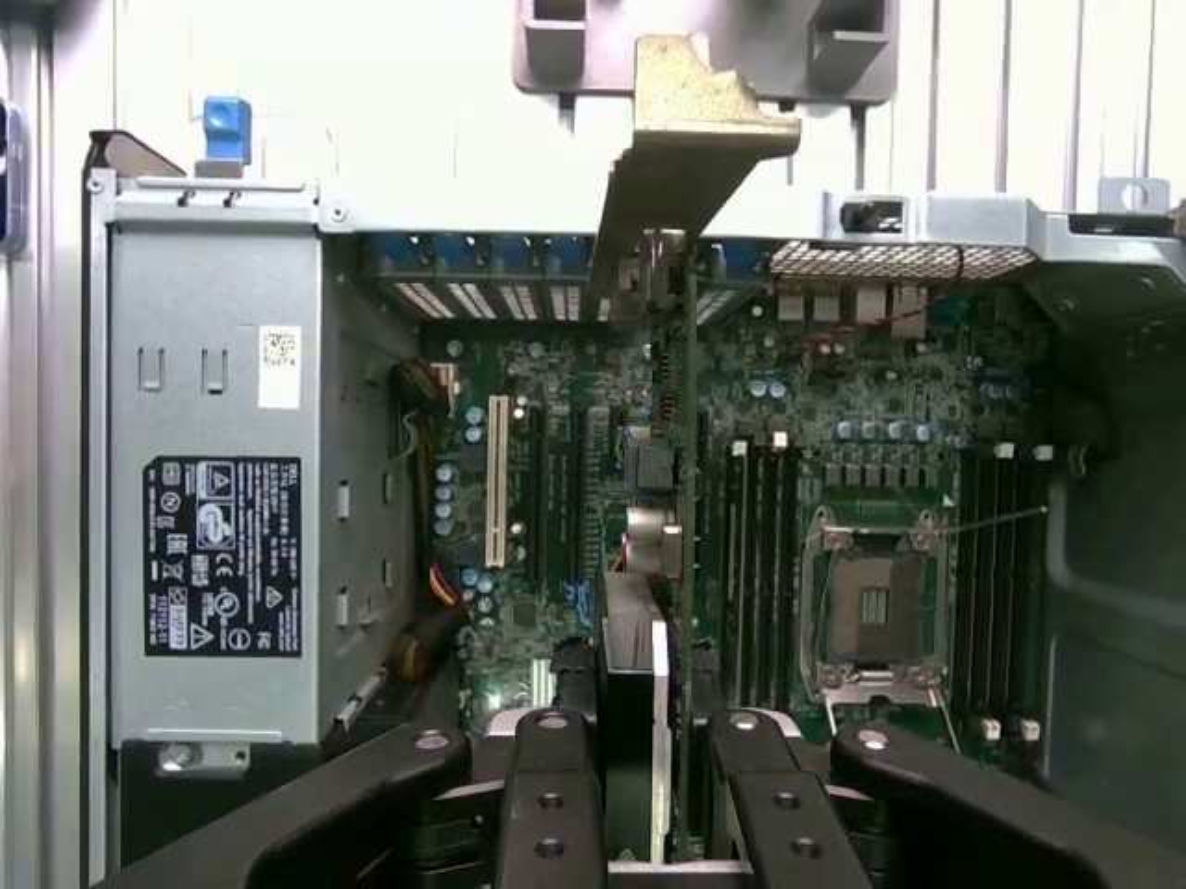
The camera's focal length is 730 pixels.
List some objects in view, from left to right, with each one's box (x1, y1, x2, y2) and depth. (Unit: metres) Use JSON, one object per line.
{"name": "green motherboard", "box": [423, 289, 1047, 761], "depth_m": 0.378}
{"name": "gray plastic bracket", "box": [1097, 176, 1171, 215], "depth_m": 0.244}

